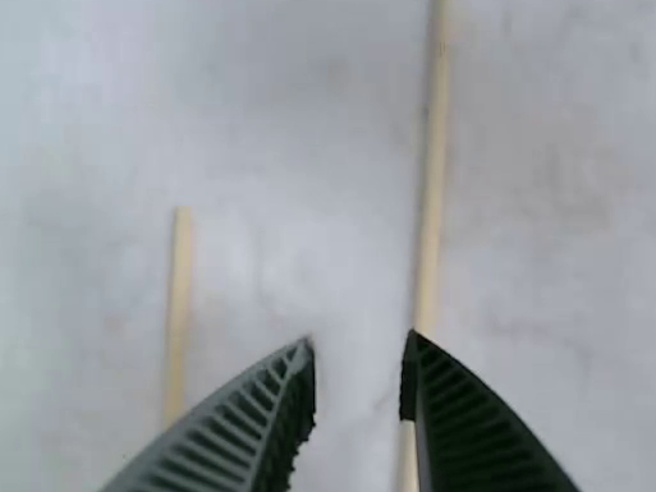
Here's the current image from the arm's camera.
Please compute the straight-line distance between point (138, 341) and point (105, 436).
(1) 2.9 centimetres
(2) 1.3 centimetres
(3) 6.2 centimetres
(1) 2.9 centimetres
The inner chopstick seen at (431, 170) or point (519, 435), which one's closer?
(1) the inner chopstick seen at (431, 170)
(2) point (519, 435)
(2) point (519, 435)
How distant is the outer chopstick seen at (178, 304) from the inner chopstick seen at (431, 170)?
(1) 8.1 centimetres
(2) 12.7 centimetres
(1) 8.1 centimetres
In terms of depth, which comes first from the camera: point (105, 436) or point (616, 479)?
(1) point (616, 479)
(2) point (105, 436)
(1) point (616, 479)
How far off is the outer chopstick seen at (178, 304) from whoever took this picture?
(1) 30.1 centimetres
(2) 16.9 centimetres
(2) 16.9 centimetres
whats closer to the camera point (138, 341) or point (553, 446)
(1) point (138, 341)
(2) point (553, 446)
(2) point (553, 446)
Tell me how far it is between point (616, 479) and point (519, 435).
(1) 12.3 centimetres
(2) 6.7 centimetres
(2) 6.7 centimetres
